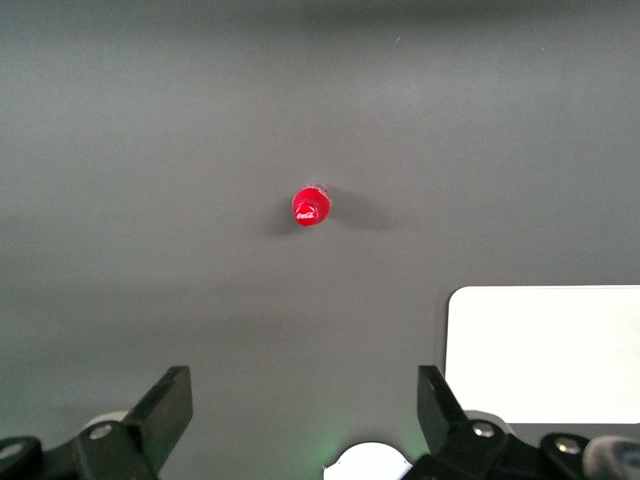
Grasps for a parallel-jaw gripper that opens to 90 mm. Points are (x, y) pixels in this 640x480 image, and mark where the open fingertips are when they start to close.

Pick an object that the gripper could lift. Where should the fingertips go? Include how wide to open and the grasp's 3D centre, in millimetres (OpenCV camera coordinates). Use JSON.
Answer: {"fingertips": [[286, 217], [332, 196]], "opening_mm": 72, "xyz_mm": [-22, -47, 543]}

